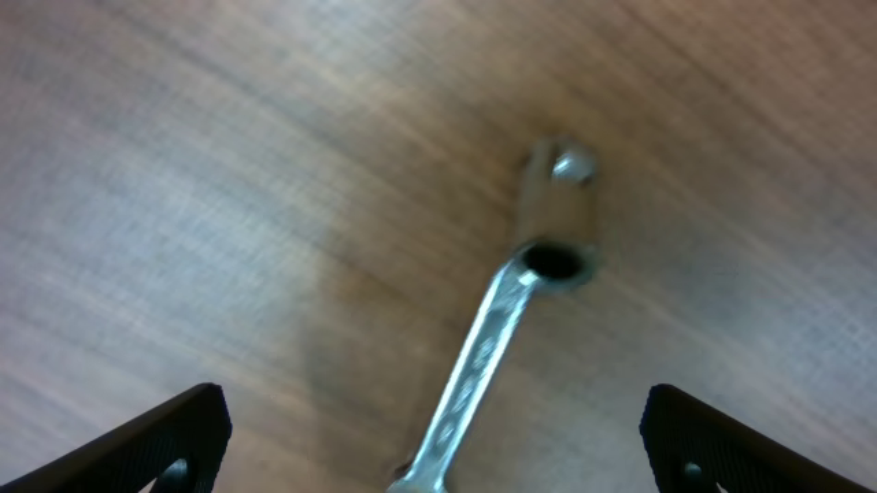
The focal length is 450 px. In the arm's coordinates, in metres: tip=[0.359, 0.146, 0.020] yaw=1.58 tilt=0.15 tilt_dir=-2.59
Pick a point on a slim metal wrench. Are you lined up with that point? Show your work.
Slim metal wrench: at (550, 266)
Where the gripper would land: (445, 329)
Error right in the image ≈ 0.021 m
Error up in the image ≈ 0.034 m
Image right, in the arm's axes = (cos(yaw), sin(yaw)) = (cos(1.58), sin(1.58)) = (-0.009, 1.000)
Image up, in the arm's axes = (-sin(yaw), cos(yaw)) = (-1.000, -0.009)
Move = error right × image right + error up × image up = 0.021 × (-0.009, 1.000) + 0.034 × (-1.000, -0.009) = (-0.034, 0.021) m
New position = tip + move = (0.359, 0.146) + (-0.034, 0.021) = (0.325, 0.167) m
Distance to move = √((-0.034)² + 0.021²) = 0.040 m
Lined up (within 0.02 m)? 0.040 ≥ 0.02, so no
